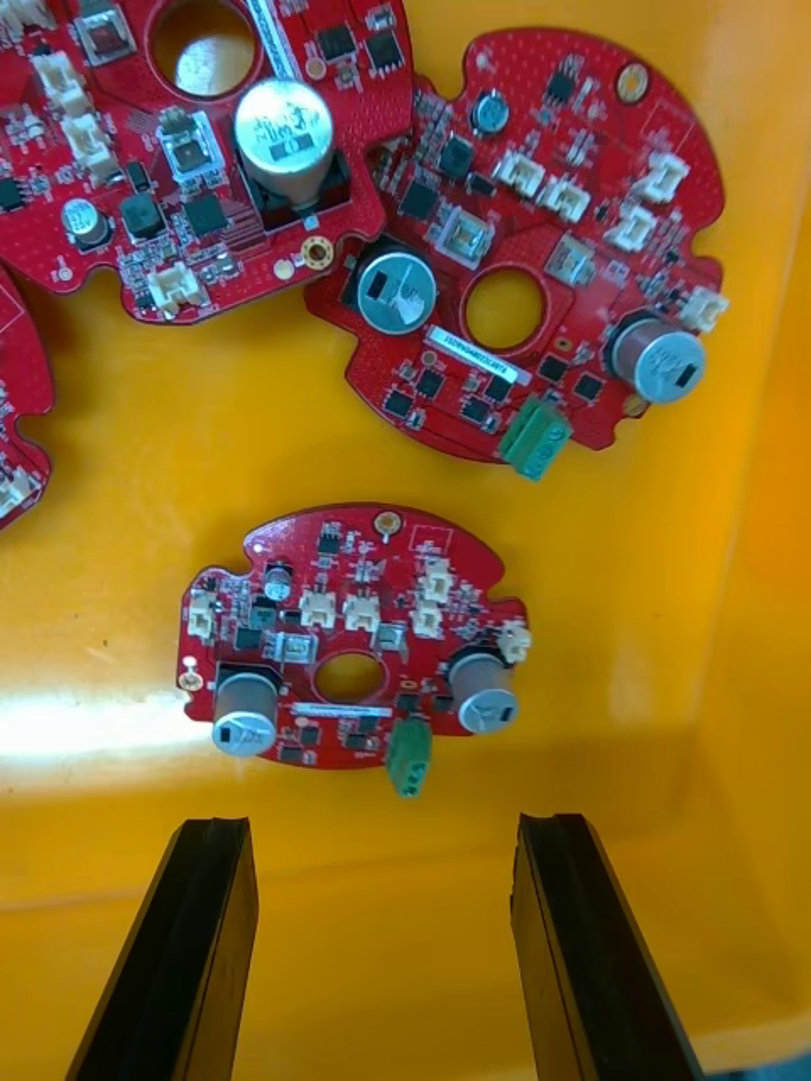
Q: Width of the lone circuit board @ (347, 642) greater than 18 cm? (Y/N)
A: N
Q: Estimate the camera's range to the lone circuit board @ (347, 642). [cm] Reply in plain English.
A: The z-distance from the camera to the lone circuit board @ (347, 642) is 17.6 cm.
